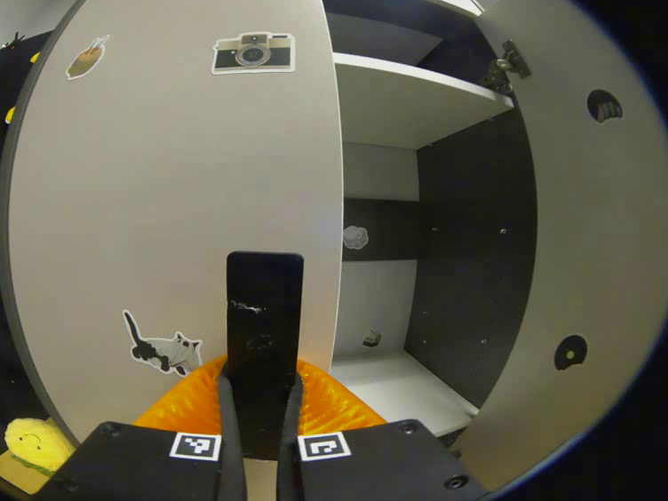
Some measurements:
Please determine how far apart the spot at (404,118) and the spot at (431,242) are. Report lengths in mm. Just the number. 242
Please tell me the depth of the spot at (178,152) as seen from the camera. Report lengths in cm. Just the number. 13.4
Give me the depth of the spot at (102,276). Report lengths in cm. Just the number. 12.9
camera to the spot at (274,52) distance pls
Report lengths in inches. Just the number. 5.6
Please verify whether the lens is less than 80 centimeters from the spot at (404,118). Yep.
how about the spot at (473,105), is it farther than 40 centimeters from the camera Nope.
